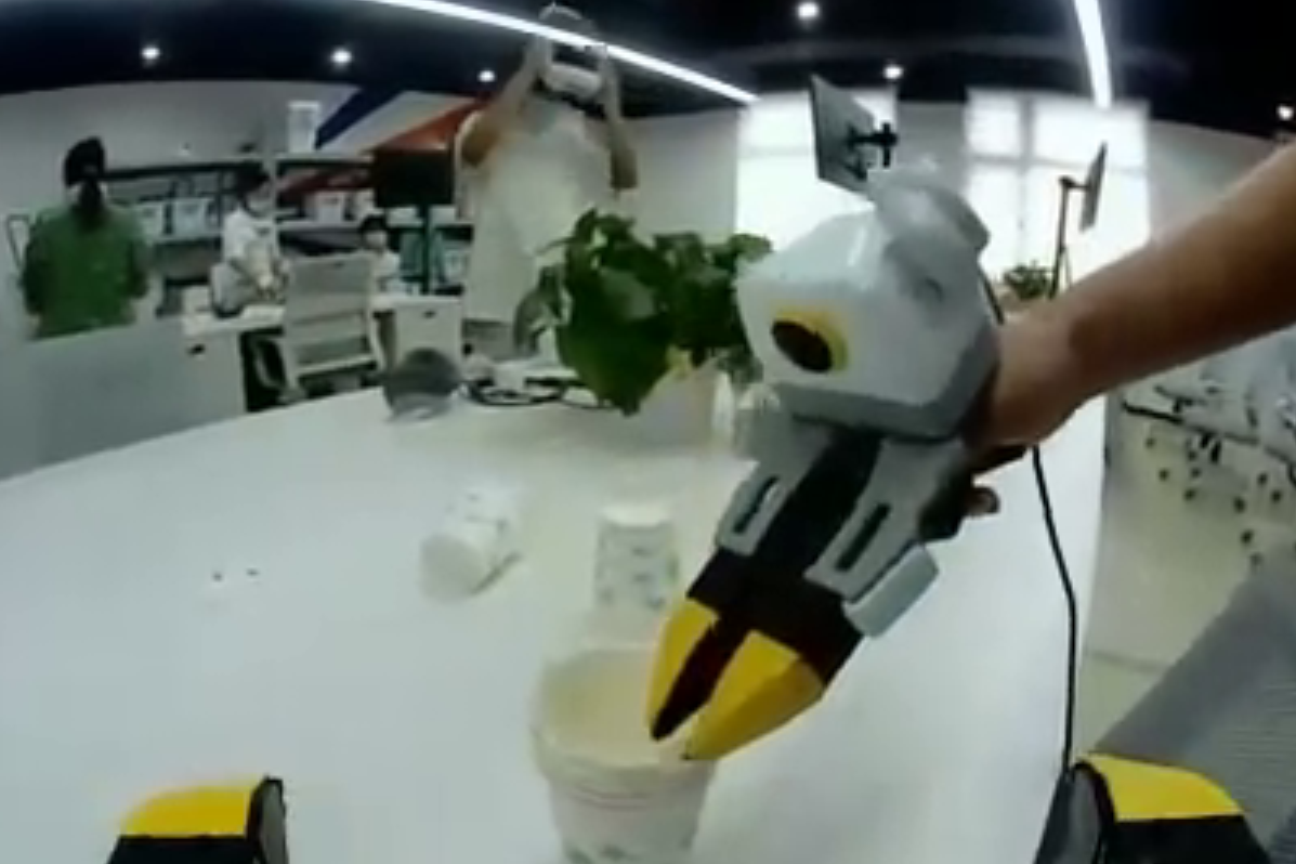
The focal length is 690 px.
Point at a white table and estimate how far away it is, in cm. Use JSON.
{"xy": [108, 657], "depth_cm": 36.2}
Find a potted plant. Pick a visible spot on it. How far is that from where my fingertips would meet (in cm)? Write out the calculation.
Where the fingertips would meet: at (662, 726), depth ~ 12.4 cm
Potted plant: at (654, 316), depth ~ 80.4 cm
Forward = object depth - fingertip depth = 80.4 - 12.4 = 68.0 cm
Right of the fingertips ~ -2.3 cm
Down from the fingertips ~ -22.2 cm
Total distance = sqrt(forward**2 + right**2 + down**2) = sqrt(68.0**2 + (-2.3)**2 + (-22.2)**2) = 71.6 cm
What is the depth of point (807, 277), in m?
0.201
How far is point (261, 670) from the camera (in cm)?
38.7
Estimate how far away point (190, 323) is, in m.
2.567
